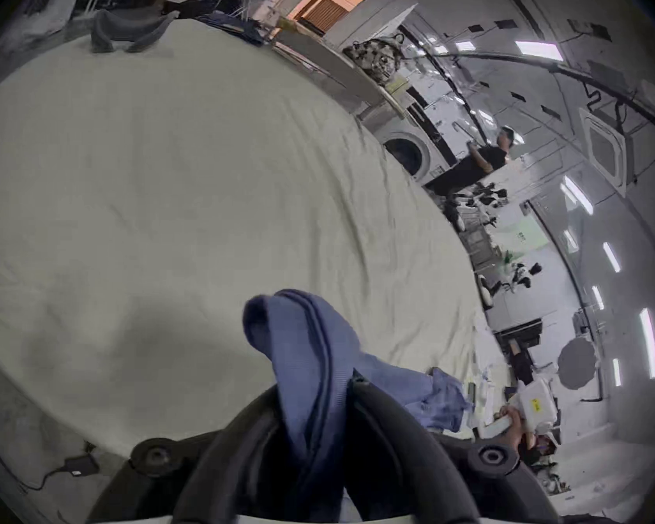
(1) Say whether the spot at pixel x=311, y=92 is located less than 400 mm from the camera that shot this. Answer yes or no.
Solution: no
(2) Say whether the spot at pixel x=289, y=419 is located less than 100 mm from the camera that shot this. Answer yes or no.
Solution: yes
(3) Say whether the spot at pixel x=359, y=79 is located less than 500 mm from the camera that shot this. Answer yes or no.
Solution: no
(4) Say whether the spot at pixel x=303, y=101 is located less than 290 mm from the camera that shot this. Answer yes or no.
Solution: no
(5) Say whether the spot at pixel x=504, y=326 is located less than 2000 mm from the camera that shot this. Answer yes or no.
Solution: no
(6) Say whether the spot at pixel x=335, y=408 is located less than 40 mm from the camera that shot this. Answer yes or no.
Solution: no
